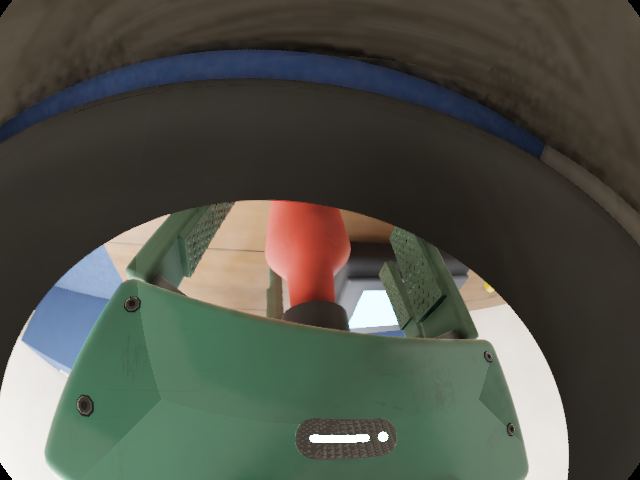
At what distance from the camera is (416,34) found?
23.2cm

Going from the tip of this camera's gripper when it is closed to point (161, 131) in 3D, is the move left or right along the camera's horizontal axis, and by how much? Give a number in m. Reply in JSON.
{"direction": "left", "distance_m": 0.032}

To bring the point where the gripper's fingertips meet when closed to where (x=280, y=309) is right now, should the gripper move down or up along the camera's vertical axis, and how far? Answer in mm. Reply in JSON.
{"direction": "down", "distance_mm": 75}

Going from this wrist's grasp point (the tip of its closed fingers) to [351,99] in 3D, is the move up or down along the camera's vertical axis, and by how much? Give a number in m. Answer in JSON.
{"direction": "up", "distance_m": 0.076}

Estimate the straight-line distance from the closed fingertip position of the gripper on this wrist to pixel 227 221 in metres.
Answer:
0.17

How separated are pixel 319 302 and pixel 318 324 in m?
0.01

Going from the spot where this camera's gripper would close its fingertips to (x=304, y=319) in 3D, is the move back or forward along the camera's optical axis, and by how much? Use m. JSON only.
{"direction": "back", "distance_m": 0.041}

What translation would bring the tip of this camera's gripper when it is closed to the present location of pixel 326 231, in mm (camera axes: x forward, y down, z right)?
(1, 16, 4)

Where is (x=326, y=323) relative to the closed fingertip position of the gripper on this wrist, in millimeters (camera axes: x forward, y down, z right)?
(-42, 59, 3)

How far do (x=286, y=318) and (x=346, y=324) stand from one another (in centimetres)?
3.0

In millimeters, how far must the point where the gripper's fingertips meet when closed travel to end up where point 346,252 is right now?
38

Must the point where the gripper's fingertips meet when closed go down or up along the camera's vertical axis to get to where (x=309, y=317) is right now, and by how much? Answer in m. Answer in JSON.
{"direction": "down", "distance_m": 0.057}

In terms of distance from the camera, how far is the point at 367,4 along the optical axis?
16.7cm

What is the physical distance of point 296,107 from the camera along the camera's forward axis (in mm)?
68

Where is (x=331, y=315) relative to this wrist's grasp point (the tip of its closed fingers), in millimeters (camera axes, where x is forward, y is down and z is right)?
(-38, 57, 5)

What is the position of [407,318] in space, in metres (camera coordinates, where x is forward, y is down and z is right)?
(0.187, 0.068, 0.076)

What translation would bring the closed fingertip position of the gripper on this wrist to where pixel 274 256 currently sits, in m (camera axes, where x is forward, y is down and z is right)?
(0.005, 0.032, -0.030)

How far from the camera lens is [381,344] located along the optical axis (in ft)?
0.16

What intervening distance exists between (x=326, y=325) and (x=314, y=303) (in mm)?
13

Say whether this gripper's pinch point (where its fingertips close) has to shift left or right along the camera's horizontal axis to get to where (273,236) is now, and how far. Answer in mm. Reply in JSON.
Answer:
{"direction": "left", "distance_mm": 30}
